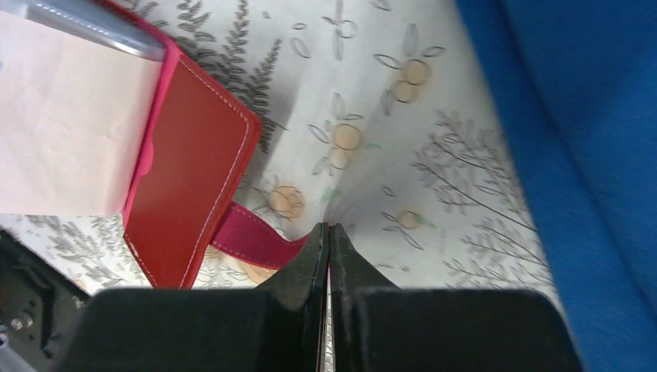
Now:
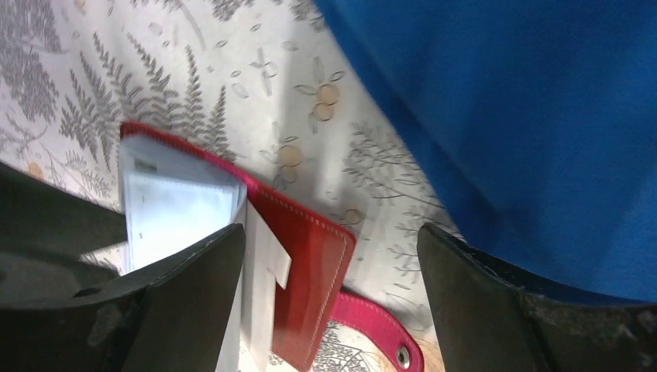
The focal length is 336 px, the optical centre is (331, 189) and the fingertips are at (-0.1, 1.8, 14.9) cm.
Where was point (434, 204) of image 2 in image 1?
[514, 220]
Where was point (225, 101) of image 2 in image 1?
[277, 57]
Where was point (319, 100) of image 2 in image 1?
[402, 77]
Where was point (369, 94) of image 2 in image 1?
[479, 76]
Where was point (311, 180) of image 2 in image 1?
[367, 169]
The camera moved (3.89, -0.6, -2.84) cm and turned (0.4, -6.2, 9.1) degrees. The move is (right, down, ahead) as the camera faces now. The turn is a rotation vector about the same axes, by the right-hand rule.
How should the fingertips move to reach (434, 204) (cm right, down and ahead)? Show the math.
Match in image 1: (514, 220)
Lens distortion: small
Corrected for the turn = (514, 220) rotated by (-0.4, 6.2, -9.1) degrees = (567, 190)
Disparity in x = 567 - 434 = 133 px
Pixels from centre = 567 - 331 = 236 px
Depth = (focal length * move right - pixels from centre * move ahead) / disparity = (336 * 3.89 - 236 * (-2.84)) / 133 = (1307.04 - (-670.24)) / 133 = 1977.28 / 133 = 14.9 cm
Right of the camera = (x - centre x) * depth / focal length = (434 - 331) * 14.9 / 336 = 4.6 cm
Down from the camera = (y - centre y) * depth / focal length = (204 - 189) * 14.9 / 336 = 0.7 cm
From the fingertips = (right, down, depth) - fingertips = (4.6, 0.7, 14.9) - (-0.1, 1.8, 14.9) = (4.7, -1.1, 0.0) cm
Between the fingers? maybe
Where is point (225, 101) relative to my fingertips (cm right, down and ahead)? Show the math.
Match in image 1: (277, 57)
Lens distortion: small
Corrected for the turn = (277, 57) rotated by (-0.4, 6.2, -9.1) degrees = (294, 69)
Disparity in x = 294 - 225 = 69 px
Pixels from centre = 294 - 331 = -37 px
Depth = (focal length * move right - pixels from centre * move ahead) / disparity = (336 * 3.89 - (-37) * (-2.84)) / 69 = (1307.04 - 105.08) / 69 = 1201.96 / 69 = 17.4 cm
Right of the camera = (x - centre x) * depth / focal length = (225 - 331) * 17.4 / 336 = -5.5 cm
Down from the camera = (y - centre y) * depth / focal length = (101 - 189) * 17.4 / 336 = -4.6 cm
From the fingertips = (right, down, depth) - fingertips = (-5.5, -4.6, 17.4) - (-0.1, 1.8, 14.9) = (-5.4, -6.4, 2.5) cm
Between the fingers? no
